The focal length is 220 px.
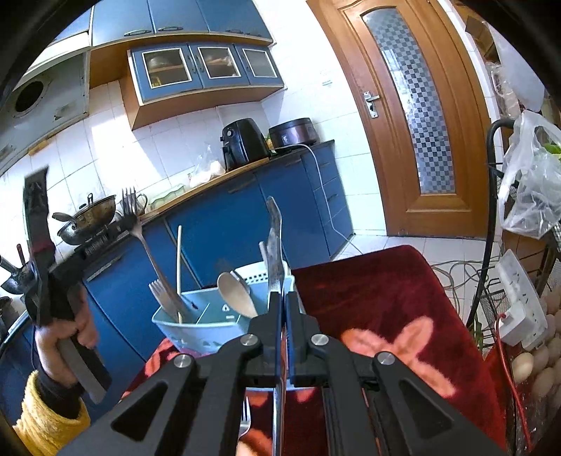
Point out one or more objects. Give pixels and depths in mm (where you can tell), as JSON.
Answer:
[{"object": "chopstick", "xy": [178, 266]}, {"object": "metal fork", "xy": [140, 231], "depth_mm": 232}, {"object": "wooden spoon", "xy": [236, 293], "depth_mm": 234}, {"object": "red cloth", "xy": [379, 291], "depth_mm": 340}, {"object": "pale fork", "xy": [161, 293], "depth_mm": 264}, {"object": "blue cabinets", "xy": [224, 218], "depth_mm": 865}]

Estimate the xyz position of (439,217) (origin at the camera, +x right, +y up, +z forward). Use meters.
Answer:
(1.050, 0.171, 1.144)

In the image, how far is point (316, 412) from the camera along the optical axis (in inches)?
7.50

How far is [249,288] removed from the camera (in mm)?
242

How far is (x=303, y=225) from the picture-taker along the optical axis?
1.235 metres

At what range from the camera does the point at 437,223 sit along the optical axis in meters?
1.174

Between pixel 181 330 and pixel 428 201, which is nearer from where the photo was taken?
pixel 181 330

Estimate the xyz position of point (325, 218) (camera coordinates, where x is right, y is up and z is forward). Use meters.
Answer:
(0.288, 0.164, 1.389)

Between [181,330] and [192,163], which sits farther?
[192,163]

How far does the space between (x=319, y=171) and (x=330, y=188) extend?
16.4cm

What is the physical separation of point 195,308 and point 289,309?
0.744ft

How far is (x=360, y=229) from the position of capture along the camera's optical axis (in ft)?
5.418

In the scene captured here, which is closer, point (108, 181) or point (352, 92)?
point (108, 181)

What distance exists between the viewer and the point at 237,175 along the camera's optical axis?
34.27 inches

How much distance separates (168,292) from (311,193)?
112.2 cm

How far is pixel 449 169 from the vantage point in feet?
3.177

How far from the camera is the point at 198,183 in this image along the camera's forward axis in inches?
41.60

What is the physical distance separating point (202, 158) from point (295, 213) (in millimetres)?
609
